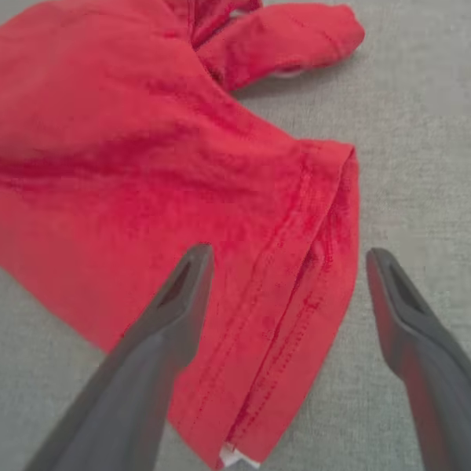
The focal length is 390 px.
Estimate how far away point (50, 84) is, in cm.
17.2
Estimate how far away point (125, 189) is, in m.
0.18
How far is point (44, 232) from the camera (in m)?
0.19
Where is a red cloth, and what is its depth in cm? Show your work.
Location: (71, 142)
Opposite edges: (47, 307), (261, 7)
Size in the image = √((261 − 47)² + (307 − 7)²) = 369 px
Physical size ≈ 17.6 cm
Depth = focal length × physical size / size in the image = 390 × 17.6 / 369 = 18.6 cm
